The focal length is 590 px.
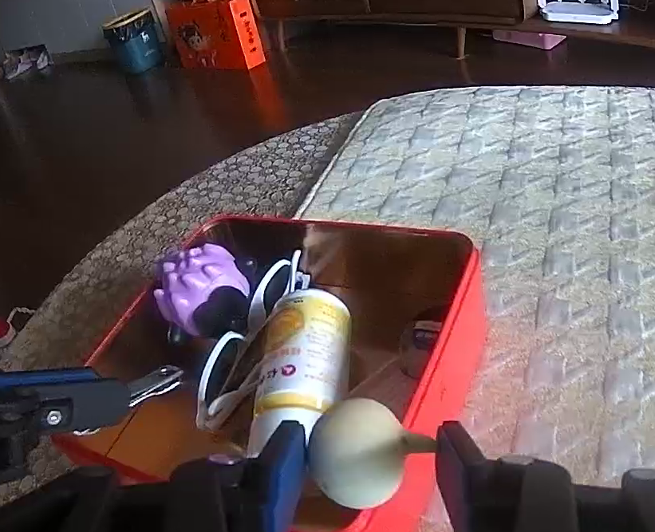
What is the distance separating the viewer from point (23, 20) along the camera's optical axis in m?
3.679

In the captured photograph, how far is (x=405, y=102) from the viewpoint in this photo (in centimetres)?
56.7

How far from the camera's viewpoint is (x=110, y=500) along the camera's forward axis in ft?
0.270

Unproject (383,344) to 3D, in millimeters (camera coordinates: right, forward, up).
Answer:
(32, 337, -45)

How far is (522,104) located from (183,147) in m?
1.564

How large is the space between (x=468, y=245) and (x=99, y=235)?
1.520m

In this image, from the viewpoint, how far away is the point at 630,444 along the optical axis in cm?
25.0

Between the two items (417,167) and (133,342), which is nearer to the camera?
(133,342)

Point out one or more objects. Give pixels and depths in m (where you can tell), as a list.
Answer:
- quilted cloth (625,310): 0.316 m
- red box (426,390): 0.242 m
- thin stem (419,444)

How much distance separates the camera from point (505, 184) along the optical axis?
1.448 ft

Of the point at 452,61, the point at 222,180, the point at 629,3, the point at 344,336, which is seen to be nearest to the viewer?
the point at 344,336

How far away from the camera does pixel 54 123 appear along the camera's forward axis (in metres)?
2.631

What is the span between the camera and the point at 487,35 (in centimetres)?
198.6

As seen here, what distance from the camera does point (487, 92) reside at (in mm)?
536

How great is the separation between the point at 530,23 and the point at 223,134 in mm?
1032

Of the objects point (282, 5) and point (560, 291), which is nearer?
point (560, 291)

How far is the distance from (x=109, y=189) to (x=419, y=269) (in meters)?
1.706

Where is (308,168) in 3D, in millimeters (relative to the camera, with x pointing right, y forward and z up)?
(-18, 545, 90)
